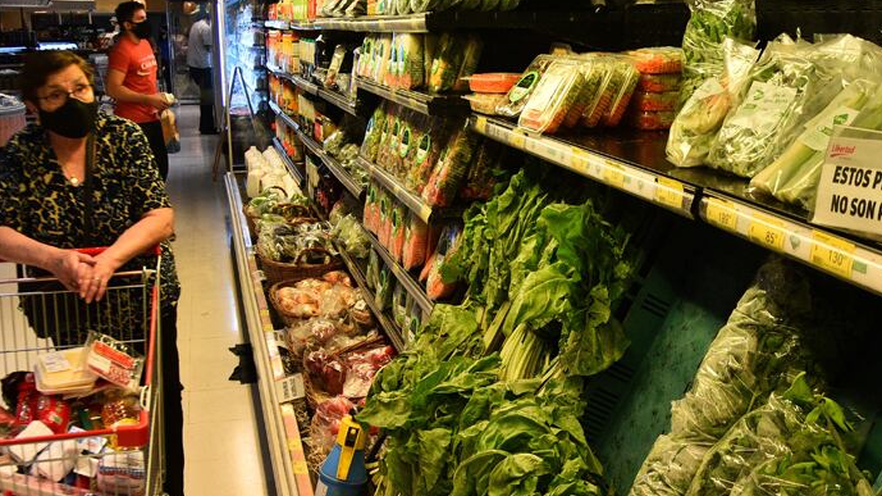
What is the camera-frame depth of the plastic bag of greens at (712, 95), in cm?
177.2
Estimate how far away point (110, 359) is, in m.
2.40
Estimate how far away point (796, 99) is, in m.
1.59
